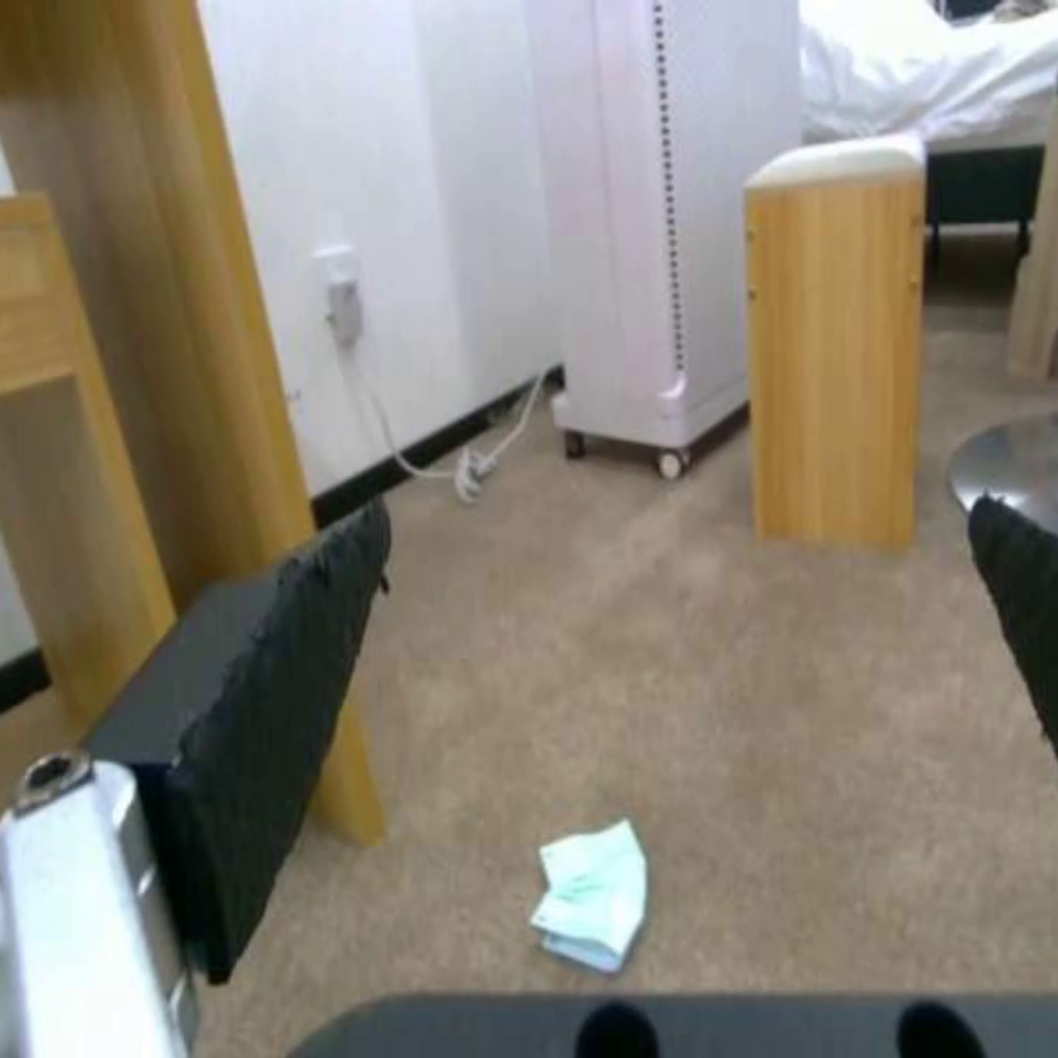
breadth of the blue paper: 9.4cm
estimated depth of the blue paper: 64.0cm
